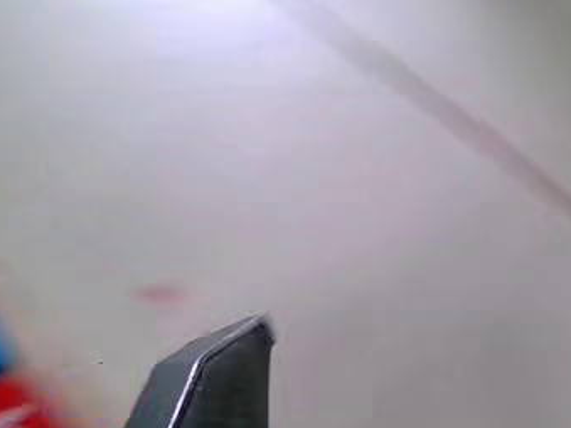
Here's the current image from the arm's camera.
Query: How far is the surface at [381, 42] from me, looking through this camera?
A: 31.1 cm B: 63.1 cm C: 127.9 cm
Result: A: 31.1 cm
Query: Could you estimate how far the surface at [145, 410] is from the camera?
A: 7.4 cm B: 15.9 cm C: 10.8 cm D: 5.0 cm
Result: A: 7.4 cm
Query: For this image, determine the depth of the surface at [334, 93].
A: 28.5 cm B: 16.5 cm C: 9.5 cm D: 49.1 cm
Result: A: 28.5 cm
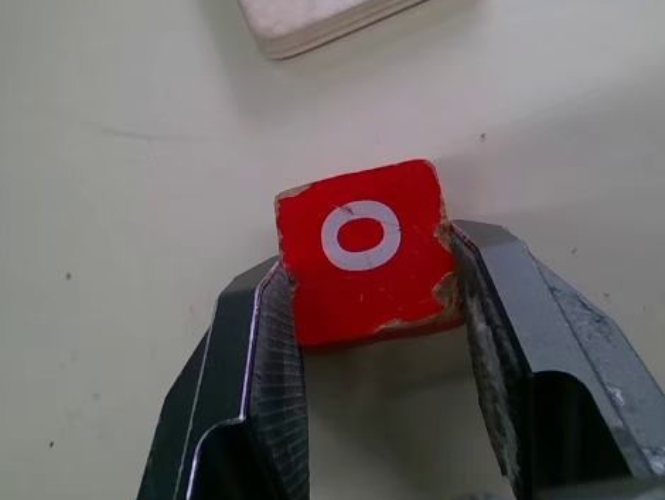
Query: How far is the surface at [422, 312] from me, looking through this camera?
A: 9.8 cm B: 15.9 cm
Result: A: 9.8 cm
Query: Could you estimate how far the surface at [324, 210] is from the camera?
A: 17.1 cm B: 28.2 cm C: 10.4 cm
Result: C: 10.4 cm
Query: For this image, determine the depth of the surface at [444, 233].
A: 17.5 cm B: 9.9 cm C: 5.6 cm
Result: B: 9.9 cm
